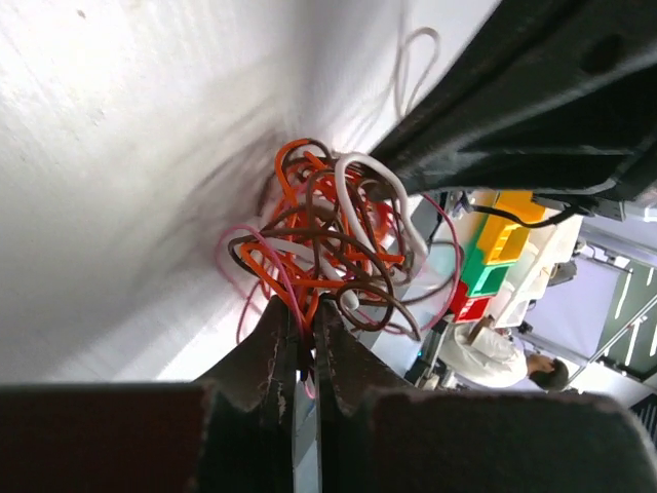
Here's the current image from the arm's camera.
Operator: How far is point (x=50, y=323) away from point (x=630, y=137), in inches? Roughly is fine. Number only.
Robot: 6
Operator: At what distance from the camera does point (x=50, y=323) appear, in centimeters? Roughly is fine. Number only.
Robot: 10
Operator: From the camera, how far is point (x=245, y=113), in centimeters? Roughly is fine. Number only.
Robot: 13
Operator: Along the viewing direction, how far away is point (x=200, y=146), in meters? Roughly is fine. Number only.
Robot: 0.12
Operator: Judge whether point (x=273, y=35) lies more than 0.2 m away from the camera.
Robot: nope
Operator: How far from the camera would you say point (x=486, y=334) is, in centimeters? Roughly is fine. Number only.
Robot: 314
